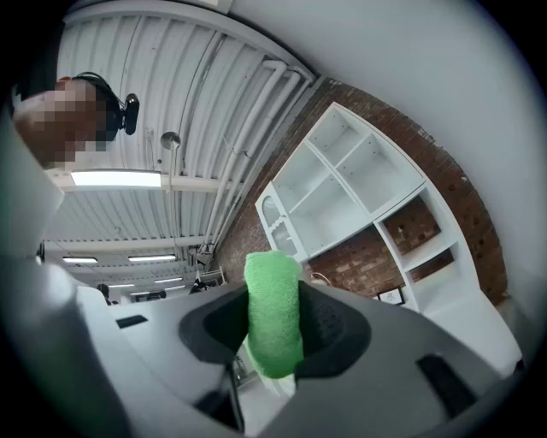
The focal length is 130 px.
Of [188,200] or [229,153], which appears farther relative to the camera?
[188,200]

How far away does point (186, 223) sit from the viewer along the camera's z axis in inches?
104.70

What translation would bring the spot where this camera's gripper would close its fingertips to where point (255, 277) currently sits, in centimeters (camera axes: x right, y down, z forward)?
(-0.8, -0.5, -1.0)

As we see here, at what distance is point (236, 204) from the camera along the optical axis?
215.7 cm

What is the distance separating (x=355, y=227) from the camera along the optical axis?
1.836 ft

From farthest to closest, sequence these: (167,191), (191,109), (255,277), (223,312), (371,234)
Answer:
(167,191)
(191,109)
(371,234)
(255,277)
(223,312)

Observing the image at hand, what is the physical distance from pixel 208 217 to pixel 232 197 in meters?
1.239

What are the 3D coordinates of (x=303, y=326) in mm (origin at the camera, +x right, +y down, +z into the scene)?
(24, 90, 87)

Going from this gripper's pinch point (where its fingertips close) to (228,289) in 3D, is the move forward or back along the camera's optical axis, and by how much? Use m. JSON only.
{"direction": "back", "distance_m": 0.022}

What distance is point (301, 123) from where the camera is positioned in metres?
1.175

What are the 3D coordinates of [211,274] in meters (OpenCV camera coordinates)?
(-1.688, 1.511, 3.107)

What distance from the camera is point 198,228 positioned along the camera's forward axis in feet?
9.816

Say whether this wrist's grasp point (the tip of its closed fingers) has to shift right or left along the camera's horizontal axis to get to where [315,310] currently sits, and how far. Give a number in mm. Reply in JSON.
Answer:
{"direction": "right", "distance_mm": 36}

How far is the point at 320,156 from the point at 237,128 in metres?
1.310

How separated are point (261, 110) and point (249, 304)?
1.601m

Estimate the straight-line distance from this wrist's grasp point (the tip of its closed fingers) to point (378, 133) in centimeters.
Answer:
73.8

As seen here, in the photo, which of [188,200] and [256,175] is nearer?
[256,175]

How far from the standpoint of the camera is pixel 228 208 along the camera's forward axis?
215.5 cm

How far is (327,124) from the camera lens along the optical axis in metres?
0.688

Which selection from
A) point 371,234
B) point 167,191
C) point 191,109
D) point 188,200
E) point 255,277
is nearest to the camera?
point 255,277

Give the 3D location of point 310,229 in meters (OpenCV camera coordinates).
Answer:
(0.267, 0.087, 0.926)

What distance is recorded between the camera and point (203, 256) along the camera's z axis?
3.614 m

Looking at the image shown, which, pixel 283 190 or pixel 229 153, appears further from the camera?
pixel 229 153

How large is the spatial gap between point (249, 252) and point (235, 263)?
75.4 centimetres

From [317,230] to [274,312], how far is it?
94.3 centimetres

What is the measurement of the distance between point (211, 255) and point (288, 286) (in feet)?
13.938

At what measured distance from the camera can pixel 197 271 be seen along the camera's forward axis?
2.910m
